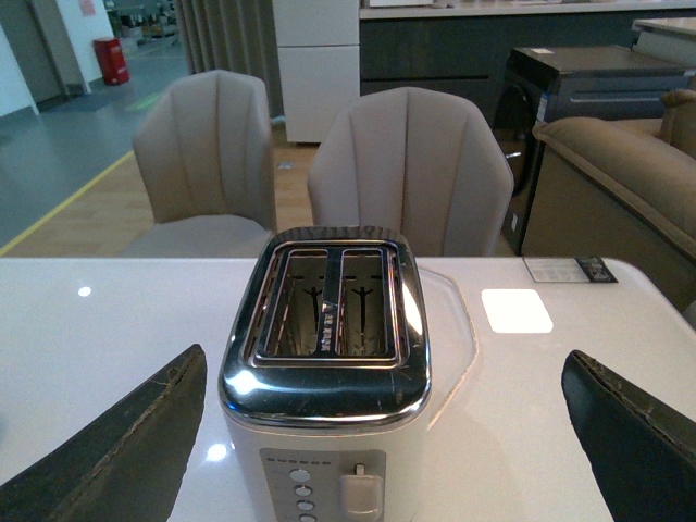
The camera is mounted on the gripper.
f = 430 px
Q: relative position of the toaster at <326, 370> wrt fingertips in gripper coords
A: Roughly 0.023 m left, 0.141 m down and 0.146 m forward.
